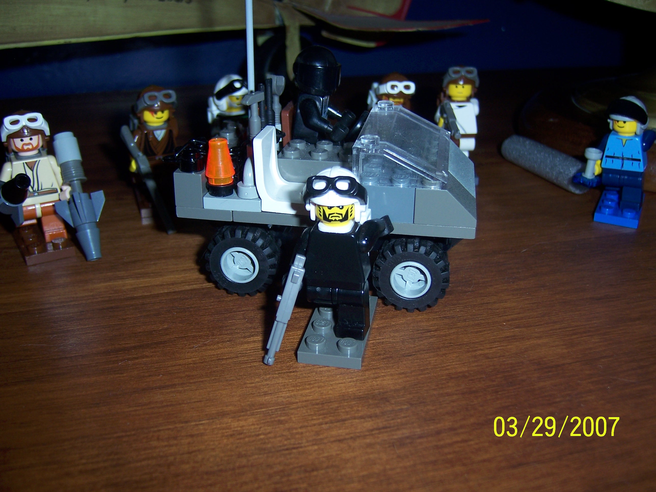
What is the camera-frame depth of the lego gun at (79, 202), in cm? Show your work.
Opposite edges: (64, 132), (91, 260)
Real span parallel to the image plane ~ 4.3 cm
Apparent span = sqrt((91 - 64)**2 + (260 - 132)**2) = 131 px
Focal length ~ 680 px
Distance = focal length * real span / apparent span = 680 * 4.3 / 131 = 22.3 cm
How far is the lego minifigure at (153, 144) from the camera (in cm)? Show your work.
Opposite edges: (149, 85), (152, 222)
Real span parallel to the image plane ~ 5.3 cm
Apparent span = sqrt((152 - 149)**2 + (222 - 85)**2) = 137 px
Distance = focal length * real span / apparent span = 680 * 5.3 / 137 = 26.3 cm
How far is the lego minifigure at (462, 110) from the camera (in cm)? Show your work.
Opposite edges: (475, 67), (467, 156)
Real span parallel to the image plane ~ 4.0 cm
Apparent span = sqrt((475 - 467)**2 + (156 - 67)**2) = 89 px
Distance = focal length * real span / apparent span = 680 * 4.0 / 89 = 30.6 cm
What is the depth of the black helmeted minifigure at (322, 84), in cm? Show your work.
Opposite edges: (316, 45), (315, 143)
Real span parallel to the image plane ~ 3.0 cm
Apparent span = sqrt((316 - 315)**2 + (143 - 45)**2) = 98 px
Distance = focal length * real span / apparent span = 680 * 3.0 / 98 = 20.8 cm
